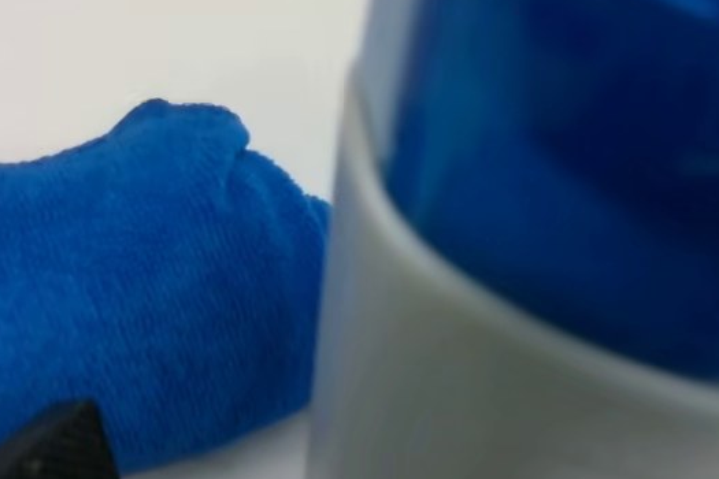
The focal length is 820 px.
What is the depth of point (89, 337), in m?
0.14
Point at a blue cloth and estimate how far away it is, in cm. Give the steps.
Pixel: (159, 259)
Opposite edges: (160, 101), (160, 464)
Size in pixels = 464 - 101 = 363 px
Actual size ≈ 6.9 cm
Distance = focal length × actual size / size in pixels = 820 × 6.9 / 363 = 15.6 cm
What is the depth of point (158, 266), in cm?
14.3
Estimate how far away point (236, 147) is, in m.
0.15
